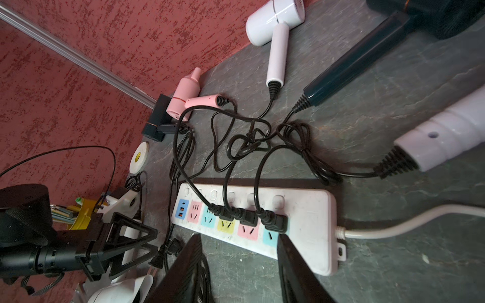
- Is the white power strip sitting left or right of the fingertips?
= right
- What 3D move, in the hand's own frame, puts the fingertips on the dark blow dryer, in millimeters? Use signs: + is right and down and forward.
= (191, -129, 176)
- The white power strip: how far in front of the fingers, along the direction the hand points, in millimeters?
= 84
